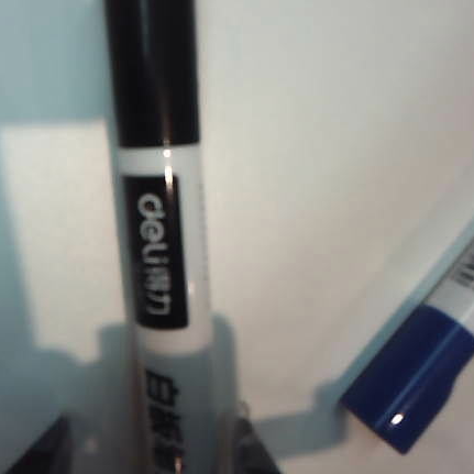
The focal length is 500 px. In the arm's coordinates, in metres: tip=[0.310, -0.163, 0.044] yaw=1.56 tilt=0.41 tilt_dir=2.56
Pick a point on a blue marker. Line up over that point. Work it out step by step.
Blue marker: pixel (432, 357)
Where the gripper would land: (149, 432)
Gap right in the image ≈ 0.064 m
Gap up in the image ≈ 0.010 m
Image right, in the arm's axes = (cos(yaw), sin(yaw)) = (cos(1.56), sin(1.56)) = (0.011, 1.000)
Image up, in the arm's axes = (-sin(yaw), cos(yaw)) = (-1.000, 0.011)
Move = gap right × image right + gap up × image up = 0.064 × (0.011, 1.000) + 0.010 × (-1.000, 0.011) = (-0.009, 0.064) m
New position = tip + move = (0.310, -0.163) + (-0.009, 0.064) = (0.301, -0.099) m
Length of the move = √((-0.009)² + 0.064²) = 0.065 m
Already lined up (within 0.02 m)? 0.065 ≥ 0.02, so no
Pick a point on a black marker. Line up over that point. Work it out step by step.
Black marker: pixel (158, 193)
Where the gripper would land: (149, 432)
Gap right in the image ≈ 0.000 m
Gap up in the image ≈ 0.047 m
Image right, in the arm's axes = (cos(yaw), sin(yaw)) = (cos(1.56), sin(1.56)) = (0.011, 1.000)
Image up, in the arm's axes = (-sin(yaw), cos(yaw)) = (-1.000, 0.011)
Move = gap right × image right + gap up × image up = 0.000 × (0.011, 1.000) + 0.047 × (-1.000, 0.011) = (-0.047, 0.001) m
New position = tip + move = (0.310, -0.163) + (-0.047, 0.001) = (0.263, -0.162) m
Length of the move = √((-0.047)² + 0.001²) = 0.047 m
Already lined up (within 0.02 m)? 0.047 ≥ 0.02, so no
